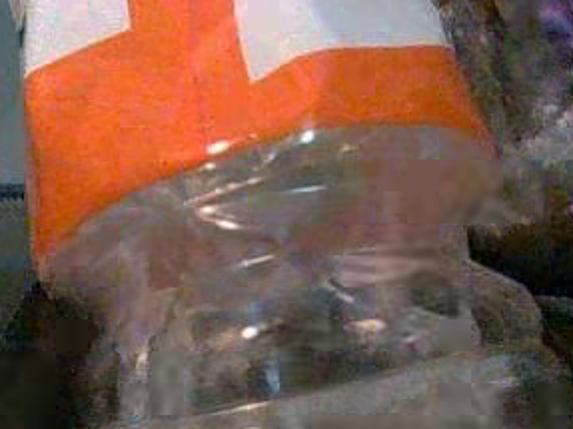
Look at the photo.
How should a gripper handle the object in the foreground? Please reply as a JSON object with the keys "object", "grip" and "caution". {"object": "clear plastic item with an orange and white section", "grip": "gentle and even pressure", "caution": "The thin, shiny plastic may deform or slip if it is squeezed too hard."}
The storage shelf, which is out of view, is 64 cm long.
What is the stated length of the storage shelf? 64 cm
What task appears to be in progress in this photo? The camera appears to be positioned close to an item of clear plastic with an orange and white section, possibly in order to pick it up, although the exact task is not certain.
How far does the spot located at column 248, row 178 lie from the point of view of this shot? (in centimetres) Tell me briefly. 7.4cm from the camera.
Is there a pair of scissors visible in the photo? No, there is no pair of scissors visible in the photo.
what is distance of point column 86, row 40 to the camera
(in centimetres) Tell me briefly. Somewhere near 8.2cm.
